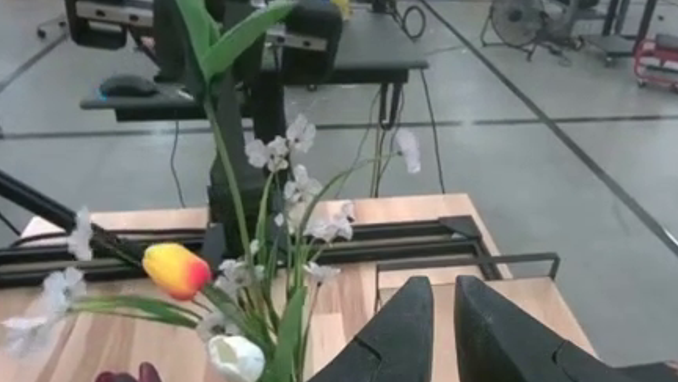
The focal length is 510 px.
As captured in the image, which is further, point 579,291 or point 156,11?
point 579,291

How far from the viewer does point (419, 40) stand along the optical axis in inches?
182.28

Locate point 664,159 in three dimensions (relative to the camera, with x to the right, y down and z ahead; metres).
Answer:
(1.922, -0.188, 2.812)

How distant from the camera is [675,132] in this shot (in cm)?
308.3

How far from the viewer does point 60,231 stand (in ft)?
2.764

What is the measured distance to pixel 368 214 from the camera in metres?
0.902

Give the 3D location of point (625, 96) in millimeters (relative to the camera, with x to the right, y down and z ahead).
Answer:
(2118, -700, 3569)

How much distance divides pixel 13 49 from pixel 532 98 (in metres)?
4.039

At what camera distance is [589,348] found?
0.465 metres

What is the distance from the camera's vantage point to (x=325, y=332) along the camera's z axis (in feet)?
2.238

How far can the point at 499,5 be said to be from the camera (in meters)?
4.647

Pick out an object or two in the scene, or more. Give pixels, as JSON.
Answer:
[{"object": "stem", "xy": [223, 157]}]

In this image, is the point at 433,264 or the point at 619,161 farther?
the point at 619,161

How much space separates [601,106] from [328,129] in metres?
1.947

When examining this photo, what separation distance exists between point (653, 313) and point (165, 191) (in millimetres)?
2231

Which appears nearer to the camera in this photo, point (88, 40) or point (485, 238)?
point (88, 40)

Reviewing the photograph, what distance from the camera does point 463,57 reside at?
4284mm

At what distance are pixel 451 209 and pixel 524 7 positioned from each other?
13.894 feet
